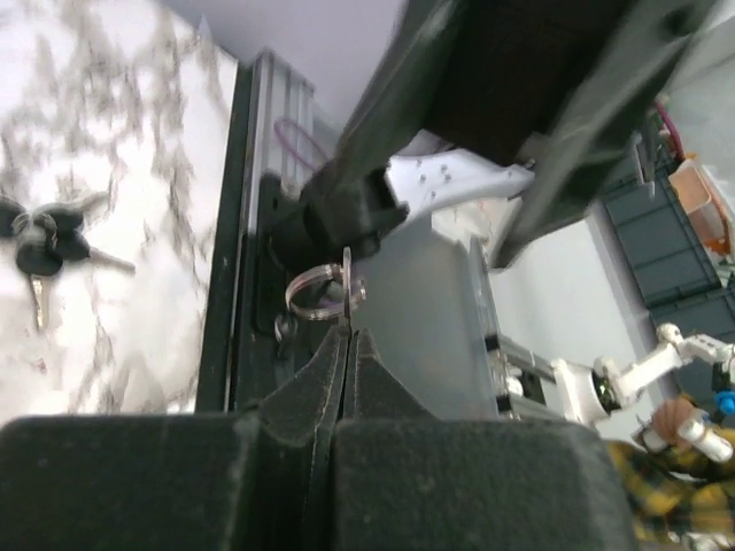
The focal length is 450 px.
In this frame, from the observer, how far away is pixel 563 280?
2.28 meters

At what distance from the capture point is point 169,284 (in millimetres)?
370

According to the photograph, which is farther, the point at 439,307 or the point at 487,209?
the point at 487,209

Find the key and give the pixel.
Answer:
(345, 281)

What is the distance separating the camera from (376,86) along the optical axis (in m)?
0.12

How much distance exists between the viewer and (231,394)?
0.38m

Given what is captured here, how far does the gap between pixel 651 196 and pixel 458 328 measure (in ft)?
6.22

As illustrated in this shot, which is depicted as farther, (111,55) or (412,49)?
(111,55)

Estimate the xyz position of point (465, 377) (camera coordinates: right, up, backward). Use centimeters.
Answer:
(15.1, -15.3, -71.5)

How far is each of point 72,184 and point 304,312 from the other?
8.84 inches

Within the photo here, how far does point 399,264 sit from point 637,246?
1.88m

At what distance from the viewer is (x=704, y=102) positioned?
7.202 feet

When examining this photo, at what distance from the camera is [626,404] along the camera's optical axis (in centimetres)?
93.2

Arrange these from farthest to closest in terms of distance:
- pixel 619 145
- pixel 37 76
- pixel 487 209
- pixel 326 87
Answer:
1. pixel 487 209
2. pixel 326 87
3. pixel 37 76
4. pixel 619 145

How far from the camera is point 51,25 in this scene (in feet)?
1.23

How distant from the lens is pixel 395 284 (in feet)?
2.14

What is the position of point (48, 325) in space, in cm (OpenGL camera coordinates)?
(-21.0, -2.9, -29.1)

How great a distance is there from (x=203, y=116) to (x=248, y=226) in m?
0.13
